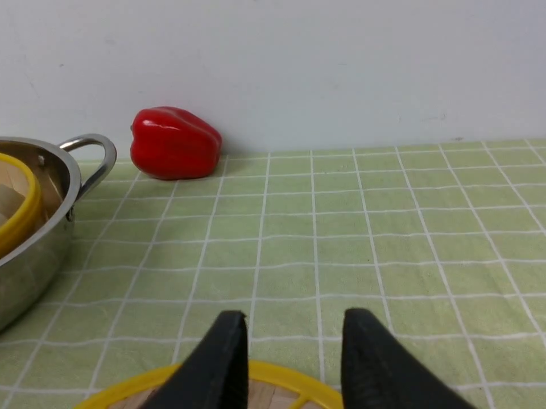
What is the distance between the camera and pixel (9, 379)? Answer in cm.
33.1 centimeters

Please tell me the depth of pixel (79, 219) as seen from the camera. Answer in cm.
49.3 centimeters

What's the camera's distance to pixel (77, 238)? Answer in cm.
46.5 centimeters

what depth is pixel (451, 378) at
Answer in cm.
30.1 centimeters

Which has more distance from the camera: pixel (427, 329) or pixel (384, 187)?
Pixel (384, 187)

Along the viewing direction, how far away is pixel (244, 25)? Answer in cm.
49.9 centimeters

